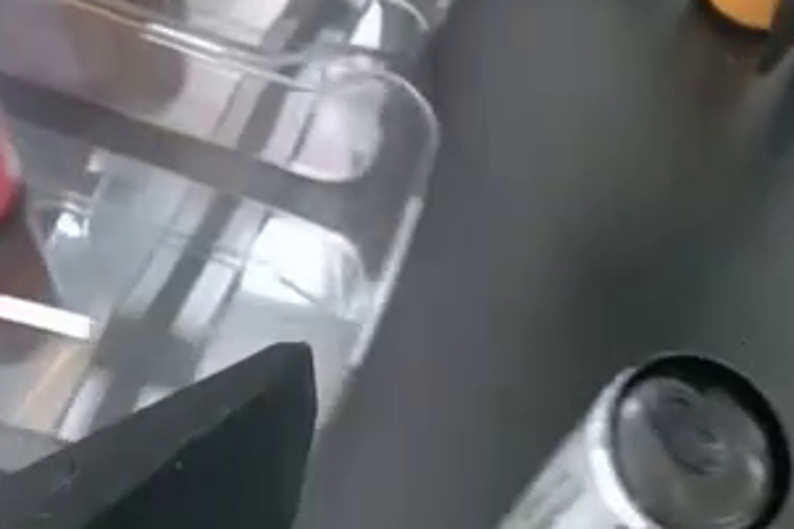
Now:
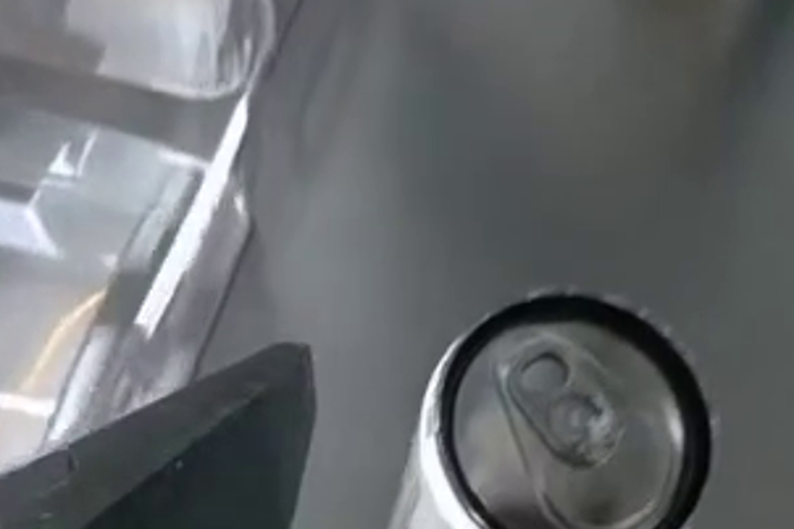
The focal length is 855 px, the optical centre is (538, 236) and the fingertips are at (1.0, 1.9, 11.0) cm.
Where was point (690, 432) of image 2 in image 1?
[771, 463]
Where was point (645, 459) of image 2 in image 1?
[741, 477]
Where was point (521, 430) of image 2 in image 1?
[663, 448]
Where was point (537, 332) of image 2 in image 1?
[672, 383]
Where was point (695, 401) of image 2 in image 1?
[778, 439]
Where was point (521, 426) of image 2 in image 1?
[663, 446]
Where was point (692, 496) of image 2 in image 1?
[776, 505]
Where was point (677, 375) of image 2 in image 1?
[766, 421]
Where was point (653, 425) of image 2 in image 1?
[746, 456]
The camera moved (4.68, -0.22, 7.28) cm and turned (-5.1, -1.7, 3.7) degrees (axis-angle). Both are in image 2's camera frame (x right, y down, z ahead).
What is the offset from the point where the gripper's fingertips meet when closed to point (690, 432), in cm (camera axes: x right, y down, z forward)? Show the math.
Same point in image 1: (771, 463)
Lens distortion: small
Without the rotation = (771, 463) rotated by (5.1, 1.7, -3.7) degrees = (806, 369)
Parallax in x = 806 - 690 = 116 px
Pixels from centre = 806 - 538 = 268 px
Depth = (focal length × move right - pixels from centre × move ahead) / parallax = (855 × 4.68 - 268 × 7.28) / 116 = (4001.4 - 1951.04) / 116 = 2050.36 / 116 = 17.7 cm
Right of the camera = (x - centre x) × depth / focal length = (690 - 538) × 17.7 / 855 = 3.1 cm
Down from the camera = (y - centre y) × depth / focal length = (432 - 236) × 17.7 / 855 = 4.1 cm
From the fingertips = (right, down, depth) - fingertips = (3.1, 4.1, 17.7) - (1.0, 1.9, 11.0) = (2.1, 2.2, 6.7) cm
Between the fingers? no
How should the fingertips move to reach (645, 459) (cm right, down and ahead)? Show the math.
Same point in image 1: (741, 477)
Lens distortion: small
Without the rotation = (741, 477) rotated by (5.1, 1.7, -3.7) degrees = (776, 384)
Parallax in x = 776 - 645 = 131 px
Pixels from centre = 776 - 538 = 238 px
Depth = (focal length × move right - pixels from centre × move ahead) / parallax = (855 × 4.68 - 238 × 7.28) / 131 = (4001.4 - 1732.64) / 131 = 2268.76 / 131 = 17.3 cm
Right of the camera = (x - centre x) × depth / focal length = (645 - 538) × 17.3 / 855 = 2.2 cm
Down from the camera = (y - centre y) × depth / focal length = (459 - 236) × 17.3 / 855 = 4.5 cm
From the fingertips = (right, down, depth) - fingertips = (2.2, 4.5, 17.3) - (1.0, 1.9, 11.0) = (1.2, 2.6, 6.3) cm
Between the fingers? no
